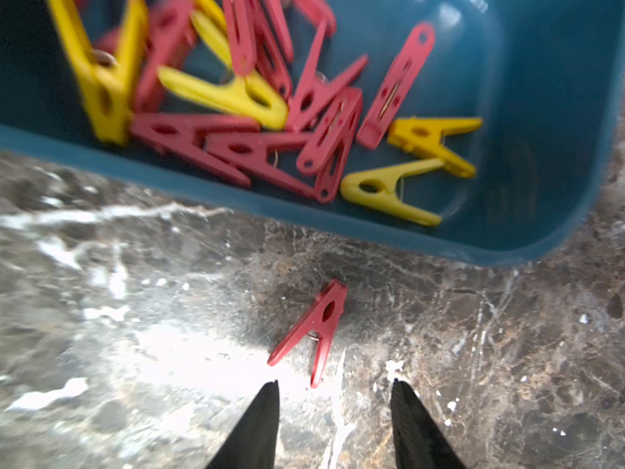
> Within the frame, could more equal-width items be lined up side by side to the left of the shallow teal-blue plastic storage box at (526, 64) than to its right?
yes
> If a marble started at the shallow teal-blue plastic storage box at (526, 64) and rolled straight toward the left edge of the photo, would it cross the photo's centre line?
yes
